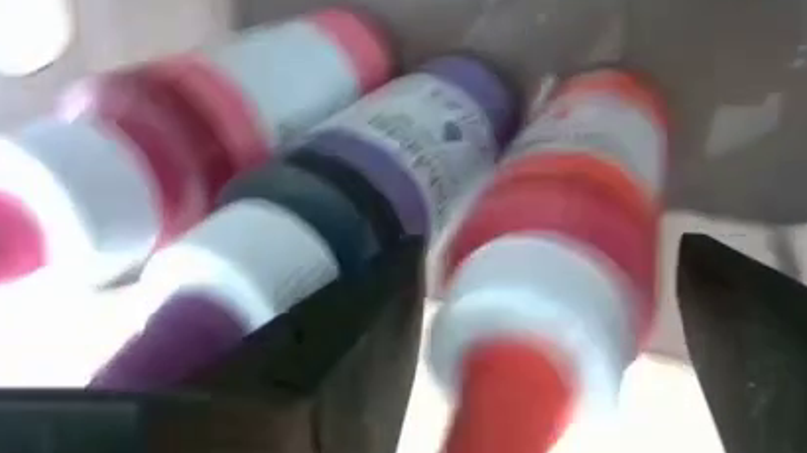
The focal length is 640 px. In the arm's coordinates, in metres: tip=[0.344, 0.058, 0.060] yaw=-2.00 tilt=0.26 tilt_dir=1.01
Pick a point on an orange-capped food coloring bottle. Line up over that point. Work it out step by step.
Orange-capped food coloring bottle: pixel (544, 257)
Spot straight below the gripper: (558, 265)
Error right in the image ≈ 0.002 m
Error up in the image ≈ 0.013 m
Image right, in the arm's axes = (cos(yaw), sin(yaw)) = (cos(-2.00), sin(-2.00)) = (-0.416, -0.909)
Image up, in the arm's axes = (-sin(yaw), cos(yaw)) = (0.909, -0.416)
Move = error right × image right + error up × image up = 0.002 × (-0.416, -0.909) + 0.013 × (0.909, -0.416) = (0.011, -0.007) m
New position = tip + move = (0.344, 0.058) + (0.011, -0.007) = (0.355, 0.051) m
Length of the move = √(0.011² + (-0.007)²) = 0.013 m
Lined up to begin with (within 0.02 m)? 0.013 < 0.02, so yes
